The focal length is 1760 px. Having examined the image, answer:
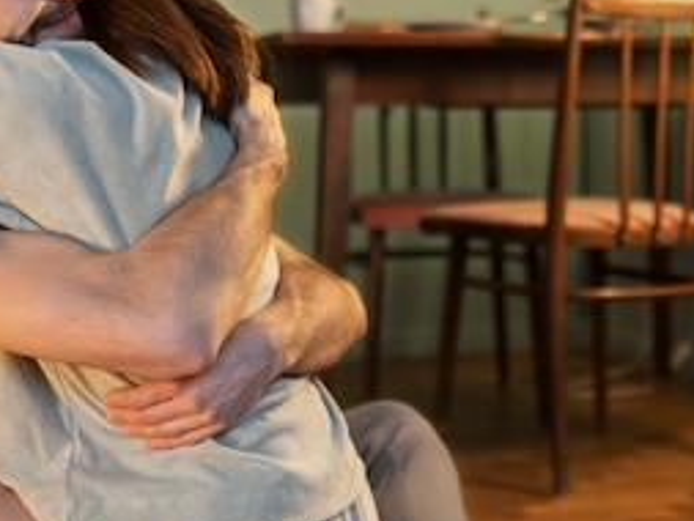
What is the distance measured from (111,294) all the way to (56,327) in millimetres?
48

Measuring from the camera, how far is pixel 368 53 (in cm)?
302

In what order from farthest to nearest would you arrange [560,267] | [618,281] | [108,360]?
[618,281], [560,267], [108,360]

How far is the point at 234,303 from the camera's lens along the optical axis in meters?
1.46

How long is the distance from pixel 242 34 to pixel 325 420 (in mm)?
354

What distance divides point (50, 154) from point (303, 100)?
68.5 inches

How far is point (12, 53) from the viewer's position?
1.36 metres

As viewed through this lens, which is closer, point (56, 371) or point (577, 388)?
point (56, 371)

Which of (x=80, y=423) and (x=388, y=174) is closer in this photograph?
(x=80, y=423)

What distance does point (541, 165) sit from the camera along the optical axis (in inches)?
183

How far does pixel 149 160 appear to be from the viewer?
142 cm

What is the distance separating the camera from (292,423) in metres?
1.52

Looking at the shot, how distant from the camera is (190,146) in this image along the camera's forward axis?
1.47 m

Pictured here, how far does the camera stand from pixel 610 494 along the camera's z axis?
2904mm

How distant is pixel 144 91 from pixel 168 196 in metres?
0.09

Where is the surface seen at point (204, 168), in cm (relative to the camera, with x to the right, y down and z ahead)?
(-12, -8, 150)

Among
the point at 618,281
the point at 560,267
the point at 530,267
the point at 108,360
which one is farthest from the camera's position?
the point at 618,281

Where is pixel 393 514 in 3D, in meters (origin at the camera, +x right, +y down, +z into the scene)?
(0.05, 0.26, 1.79)

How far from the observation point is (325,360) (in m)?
1.62

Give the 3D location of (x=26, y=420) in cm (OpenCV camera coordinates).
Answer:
(-26, 13, 148)

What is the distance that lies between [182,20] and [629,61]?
5.03ft

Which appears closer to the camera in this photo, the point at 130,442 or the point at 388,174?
the point at 130,442

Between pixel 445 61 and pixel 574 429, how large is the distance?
851 millimetres
